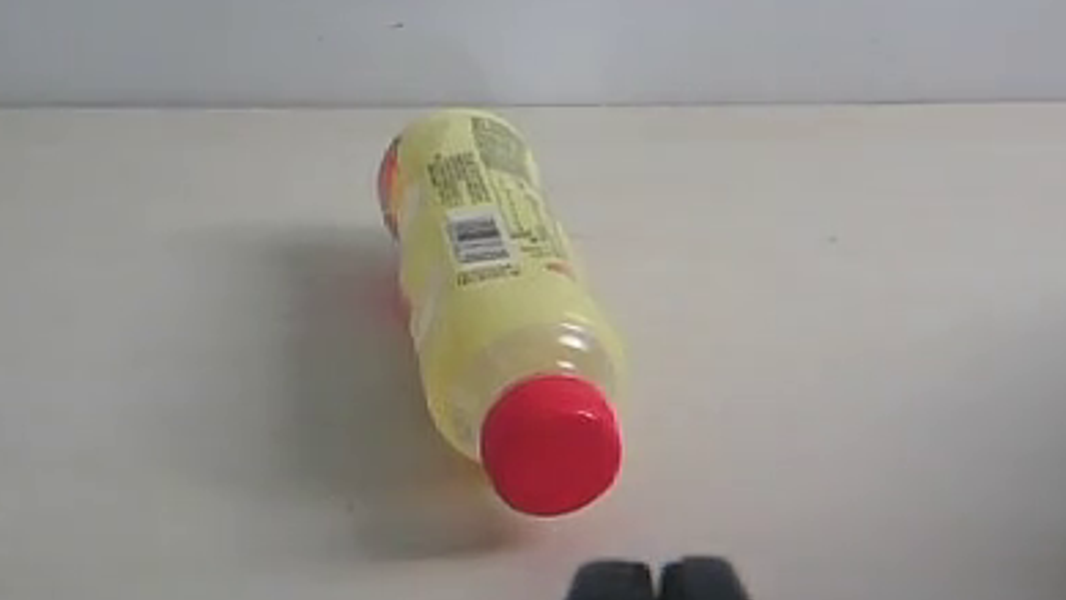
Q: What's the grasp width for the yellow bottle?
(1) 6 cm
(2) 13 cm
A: 1
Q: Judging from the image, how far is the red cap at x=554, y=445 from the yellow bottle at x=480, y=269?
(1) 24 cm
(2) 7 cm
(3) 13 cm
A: 2
